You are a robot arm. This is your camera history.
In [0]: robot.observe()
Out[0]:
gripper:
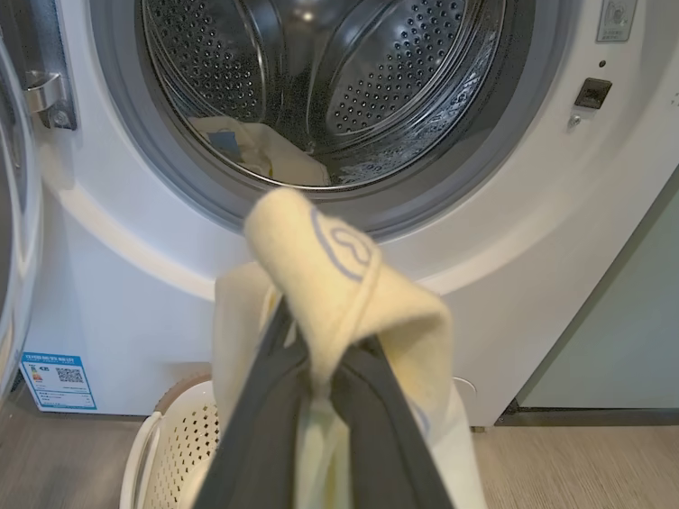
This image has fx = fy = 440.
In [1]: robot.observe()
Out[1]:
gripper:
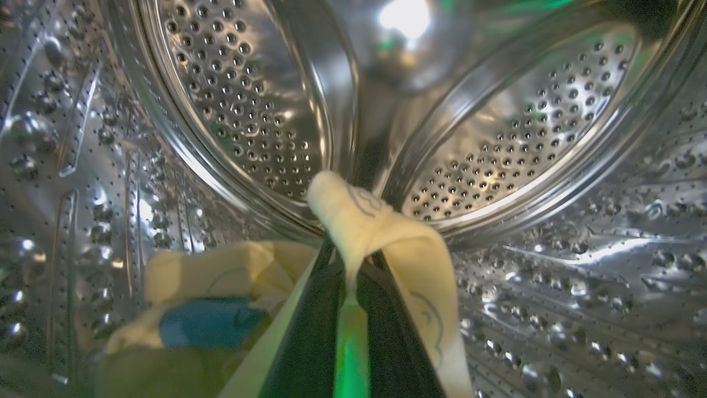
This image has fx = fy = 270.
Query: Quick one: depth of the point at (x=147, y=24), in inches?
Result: Roughly 7.0 inches
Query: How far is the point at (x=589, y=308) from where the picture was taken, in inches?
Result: Roughly 6.5 inches
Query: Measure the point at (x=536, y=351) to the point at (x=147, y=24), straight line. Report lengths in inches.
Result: Roughly 13.3 inches
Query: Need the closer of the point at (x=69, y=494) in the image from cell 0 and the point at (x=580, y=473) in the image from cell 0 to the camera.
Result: The point at (x=69, y=494) in the image from cell 0
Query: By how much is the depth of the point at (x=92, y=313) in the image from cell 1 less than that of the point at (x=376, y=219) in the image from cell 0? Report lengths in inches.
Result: 11.3 inches
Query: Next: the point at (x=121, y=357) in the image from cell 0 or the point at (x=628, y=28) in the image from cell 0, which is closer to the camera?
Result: The point at (x=628, y=28) in the image from cell 0
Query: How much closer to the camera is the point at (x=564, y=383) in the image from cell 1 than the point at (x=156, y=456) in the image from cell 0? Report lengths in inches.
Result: 11.1 inches
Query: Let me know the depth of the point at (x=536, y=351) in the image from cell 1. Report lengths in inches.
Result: Roughly 6.6 inches
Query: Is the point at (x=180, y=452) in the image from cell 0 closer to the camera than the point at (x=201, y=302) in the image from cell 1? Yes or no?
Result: No
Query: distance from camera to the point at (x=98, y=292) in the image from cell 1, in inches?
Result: Roughly 4.9 inches
